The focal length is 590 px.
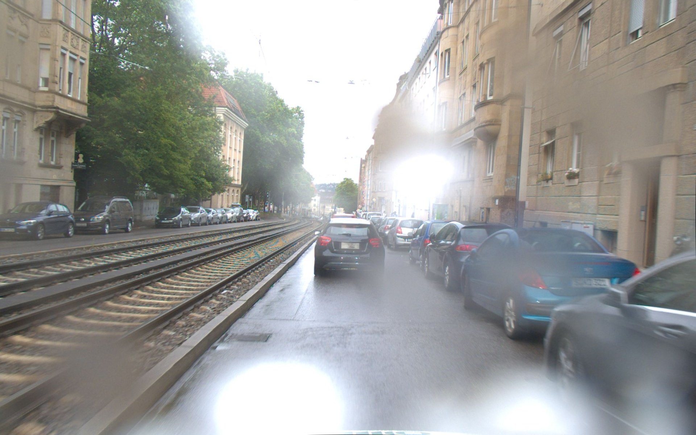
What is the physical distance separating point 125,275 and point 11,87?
21.0 metres

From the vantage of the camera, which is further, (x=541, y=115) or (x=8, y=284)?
(x=541, y=115)

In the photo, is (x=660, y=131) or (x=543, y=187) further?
(x=543, y=187)

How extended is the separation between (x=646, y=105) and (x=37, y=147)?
94.9ft

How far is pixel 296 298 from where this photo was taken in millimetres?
10758

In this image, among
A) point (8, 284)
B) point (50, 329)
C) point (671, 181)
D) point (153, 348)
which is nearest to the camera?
point (153, 348)

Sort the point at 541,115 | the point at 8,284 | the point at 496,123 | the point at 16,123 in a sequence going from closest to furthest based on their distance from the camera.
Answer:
the point at 8,284
the point at 541,115
the point at 496,123
the point at 16,123

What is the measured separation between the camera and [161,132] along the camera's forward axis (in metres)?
37.8

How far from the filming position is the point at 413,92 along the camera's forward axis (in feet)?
210

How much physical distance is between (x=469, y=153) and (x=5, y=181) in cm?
2360

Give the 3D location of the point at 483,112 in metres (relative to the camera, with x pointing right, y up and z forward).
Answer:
(5.97, 4.47, 26.97)

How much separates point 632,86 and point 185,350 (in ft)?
39.5

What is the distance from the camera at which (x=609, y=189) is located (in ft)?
49.8

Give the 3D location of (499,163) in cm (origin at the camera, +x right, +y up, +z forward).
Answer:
(650, 213, 2606)

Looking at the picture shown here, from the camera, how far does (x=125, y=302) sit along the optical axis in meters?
9.78

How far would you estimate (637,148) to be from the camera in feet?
44.4

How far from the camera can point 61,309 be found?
7.93 metres

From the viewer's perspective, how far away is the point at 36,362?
19.4 feet

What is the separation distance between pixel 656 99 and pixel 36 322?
12.8 m

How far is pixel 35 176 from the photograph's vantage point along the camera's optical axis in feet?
101

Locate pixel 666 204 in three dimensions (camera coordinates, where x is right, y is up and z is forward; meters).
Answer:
(6.49, 0.19, 12.13)

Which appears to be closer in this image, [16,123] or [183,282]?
[183,282]

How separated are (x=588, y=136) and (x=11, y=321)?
14660 millimetres
